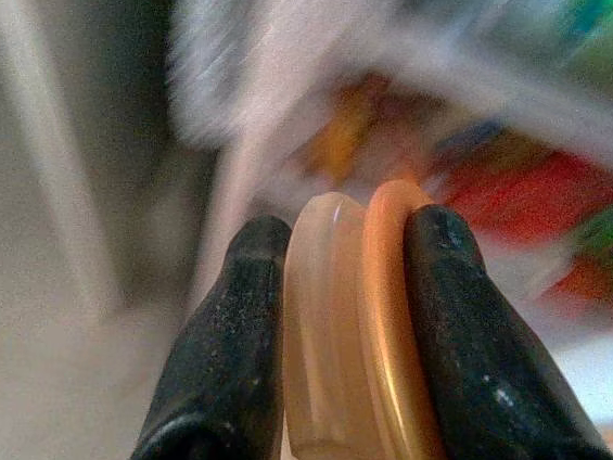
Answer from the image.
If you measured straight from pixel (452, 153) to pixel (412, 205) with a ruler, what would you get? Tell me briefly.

It comes to 0.434 meters.

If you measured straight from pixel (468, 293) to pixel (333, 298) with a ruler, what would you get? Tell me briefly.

It comes to 0.024 meters.

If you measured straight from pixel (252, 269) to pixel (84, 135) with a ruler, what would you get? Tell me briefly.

It comes to 0.329 meters.

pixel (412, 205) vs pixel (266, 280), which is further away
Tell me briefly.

Pixel (412, 205), by depth.

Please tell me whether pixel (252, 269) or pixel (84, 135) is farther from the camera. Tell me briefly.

Pixel (84, 135) is further.

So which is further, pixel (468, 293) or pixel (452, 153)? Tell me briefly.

That would be pixel (452, 153).

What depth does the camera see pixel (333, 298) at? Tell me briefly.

I'd estimate 0.080 meters.

